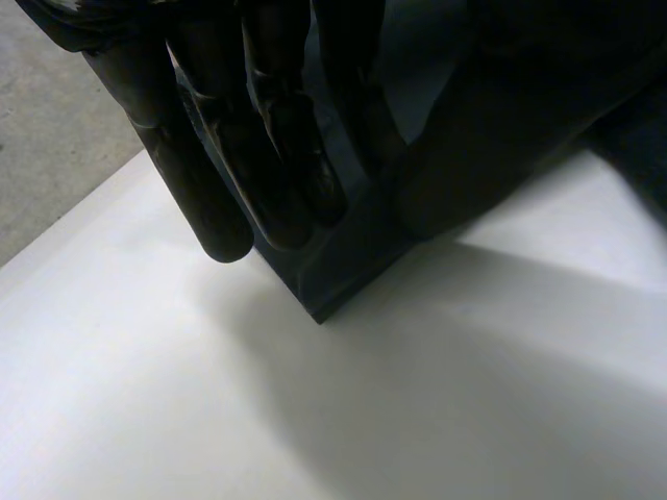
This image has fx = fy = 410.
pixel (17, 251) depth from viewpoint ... 512 millimeters
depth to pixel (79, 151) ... 532 millimeters
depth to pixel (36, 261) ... 436 millimeters
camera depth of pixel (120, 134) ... 556 millimeters
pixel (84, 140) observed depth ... 532 millimeters
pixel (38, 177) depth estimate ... 511 millimeters
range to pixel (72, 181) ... 534 millimeters
